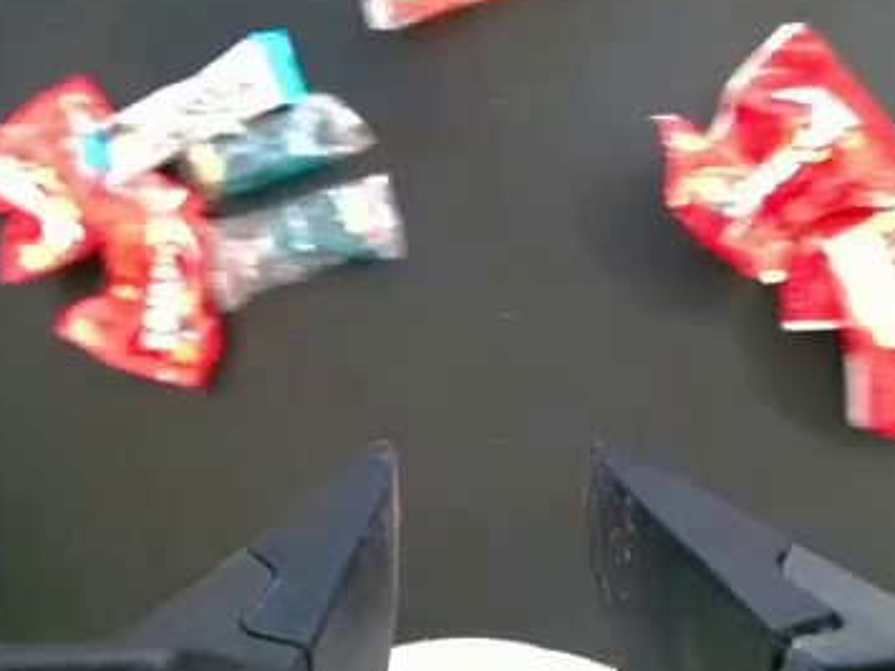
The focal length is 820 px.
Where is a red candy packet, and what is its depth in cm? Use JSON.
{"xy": [802, 157], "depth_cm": 25.2}
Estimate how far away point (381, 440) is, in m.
0.291
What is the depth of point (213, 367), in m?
0.312
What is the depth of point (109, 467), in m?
0.314
